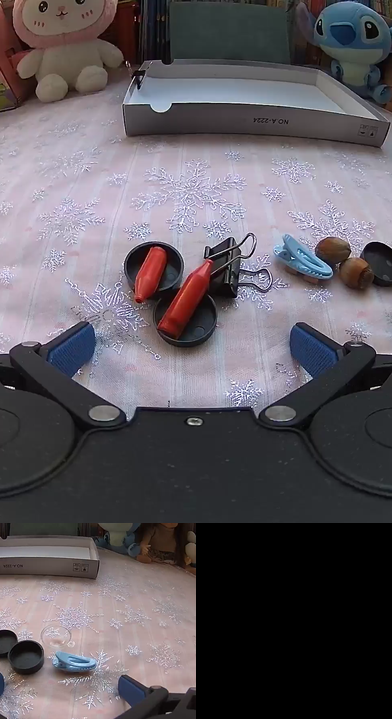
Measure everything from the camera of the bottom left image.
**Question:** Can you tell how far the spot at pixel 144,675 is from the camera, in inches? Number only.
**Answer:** 7

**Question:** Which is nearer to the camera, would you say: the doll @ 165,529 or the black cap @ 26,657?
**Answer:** black cap

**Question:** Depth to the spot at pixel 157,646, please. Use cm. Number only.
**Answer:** 20

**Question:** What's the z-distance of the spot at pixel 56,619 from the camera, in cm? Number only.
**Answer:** 21

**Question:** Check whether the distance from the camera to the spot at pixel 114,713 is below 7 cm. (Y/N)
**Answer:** N.

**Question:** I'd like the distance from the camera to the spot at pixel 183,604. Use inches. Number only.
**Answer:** 12

